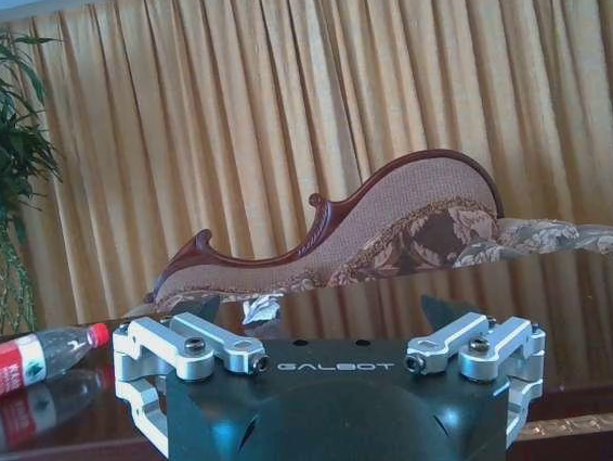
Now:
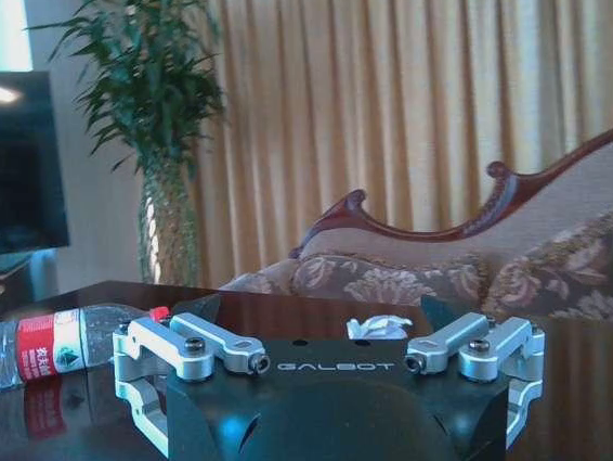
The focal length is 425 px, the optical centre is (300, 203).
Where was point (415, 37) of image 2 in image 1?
[237, 94]
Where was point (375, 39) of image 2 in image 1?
[202, 96]
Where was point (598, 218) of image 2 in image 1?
[388, 227]
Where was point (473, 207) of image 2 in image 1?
[302, 233]
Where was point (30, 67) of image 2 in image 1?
out of view
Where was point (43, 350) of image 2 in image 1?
[15, 366]
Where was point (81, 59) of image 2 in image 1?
out of view
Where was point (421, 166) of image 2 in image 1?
[255, 203]
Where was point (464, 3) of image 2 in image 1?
[273, 68]
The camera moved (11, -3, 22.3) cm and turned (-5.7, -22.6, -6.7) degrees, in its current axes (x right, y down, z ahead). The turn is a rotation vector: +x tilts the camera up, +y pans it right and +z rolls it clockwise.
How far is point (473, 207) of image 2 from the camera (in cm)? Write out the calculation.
In image 1: (302, 233)
Lens distortion: small
Without the rotation = (302, 233) rotated by (5.7, 22.6, 6.7) degrees = (477, 201)
Shift in y = 201 − 207 = -6 px, too small to triangulate
Depth by eye ≈ 210.4 cm
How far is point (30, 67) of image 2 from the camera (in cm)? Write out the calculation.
In image 1: out of view, so can't triangulate
Depth by eye ≈ 237.4 cm
